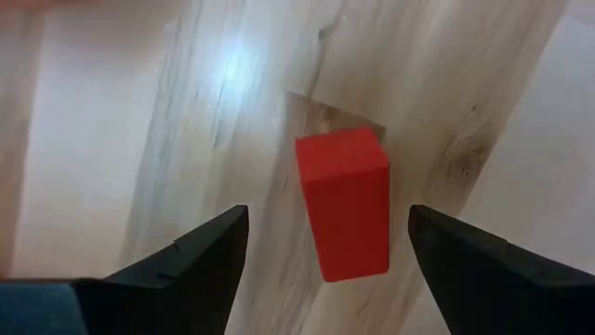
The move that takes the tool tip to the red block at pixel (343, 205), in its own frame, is 0cm right, 1cm up and 1cm back.
